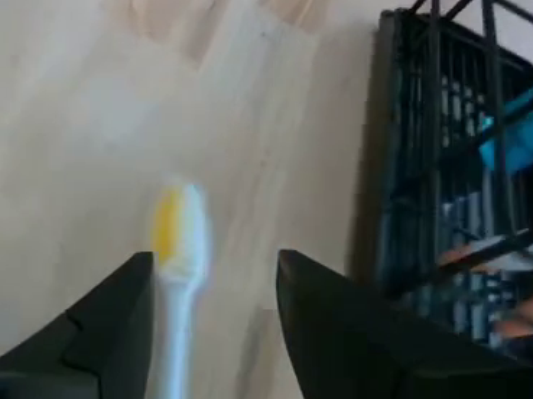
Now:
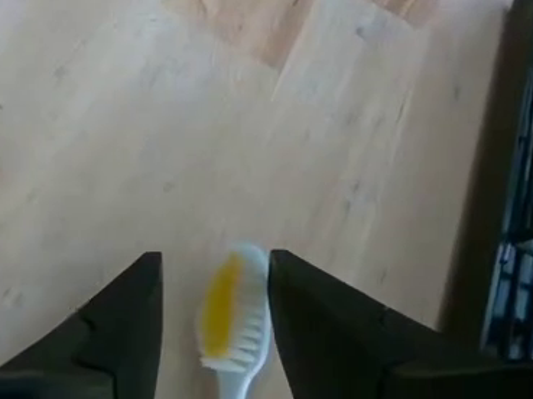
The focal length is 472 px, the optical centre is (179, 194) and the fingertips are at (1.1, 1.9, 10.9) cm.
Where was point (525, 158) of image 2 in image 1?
[395, 134]
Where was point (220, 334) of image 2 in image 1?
[163, 252]
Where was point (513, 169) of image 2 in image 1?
[387, 142]
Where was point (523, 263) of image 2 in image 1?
[403, 216]
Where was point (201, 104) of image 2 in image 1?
[135, 86]
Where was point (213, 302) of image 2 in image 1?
[156, 232]
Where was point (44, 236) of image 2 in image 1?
[3, 183]
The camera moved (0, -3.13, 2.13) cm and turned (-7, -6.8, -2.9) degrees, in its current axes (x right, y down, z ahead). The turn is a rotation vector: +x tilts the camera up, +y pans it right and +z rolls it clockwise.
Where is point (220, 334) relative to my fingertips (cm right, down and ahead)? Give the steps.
In image 1: (163, 252)
Lens distortion: small
With the camera's turn undone = (163, 252) rotated by (7, 6.8, 2.9) degrees = (218, 195)
Parallax in y = 195 - 334 = -139 px
Pixels from centre = 195 - 194 = 1 px
Depth = (focal length * move down - pixels from centre * move ahead) / parallax = (472 * (-3.13) - 1 * 2.13) / (-139) = (-1477.36 - 2.13) / (-139) = -1479.49 / (-139) = 10.6 cm
Right of the camera = (x - centre x) * depth / focal length = (220 - 179) * 10.6 / 472 = 0.9 cm
Down from the camera = (y - centre y) * depth / focal length = (334 - 194) * 10.6 / 472 = 3.1 cm
Offset = (right, down, depth) - fingertips = (0.9, 3.1, 10.6) - (1.1, 1.9, 10.9) = (-0.2, 1.2, -0.3) cm
Between the fingers? maybe
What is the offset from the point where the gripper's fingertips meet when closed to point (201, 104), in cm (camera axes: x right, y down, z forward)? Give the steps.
In image 1: (135, 86)
Lens distortion: small
With the camera's turn undone = (135, 86) rotated by (7, 6.8, 2.9) degrees = (198, 23)
Parallax in y = 23 - 104 = -81 px
Pixels from centre = 23 - 194 = -171 px
Depth = (focal length * move down - pixels from centre * move ahead) / parallax = (472 * (-3.13) - (-171) * 2.13) / (-81) = (-1477.36 - (-364.23)) / (-81) = -1113.13 / (-81) = 13.7 cm
Right of the camera = (x - centre x) * depth / focal length = (201 - 179) * 13.7 / 472 = 0.6 cm
Down from the camera = (y - centre y) * depth / focal length = (104 - 194) * 13.7 / 472 = -2.6 cm
Offset = (right, down, depth) - fingertips = (0.6, -2.6, 13.7) - (1.1, 1.9, 10.9) = (-0.5, -4.5, 2.8) cm
Between the fingers? no
